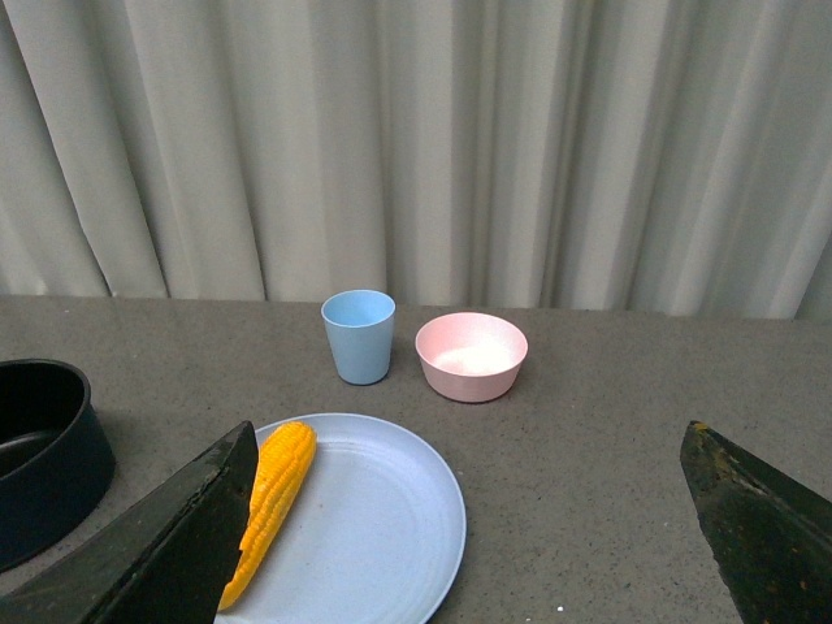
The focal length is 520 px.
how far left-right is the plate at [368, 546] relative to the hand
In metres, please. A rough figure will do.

Left 0.04 m

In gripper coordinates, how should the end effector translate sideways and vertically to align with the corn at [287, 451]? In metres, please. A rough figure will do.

Left 0.11 m / down 0.24 m

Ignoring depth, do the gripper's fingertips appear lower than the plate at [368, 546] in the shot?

No

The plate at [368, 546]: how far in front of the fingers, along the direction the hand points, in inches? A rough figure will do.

7 in

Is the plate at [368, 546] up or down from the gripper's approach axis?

Down

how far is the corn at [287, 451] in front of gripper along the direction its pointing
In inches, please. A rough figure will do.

9 in

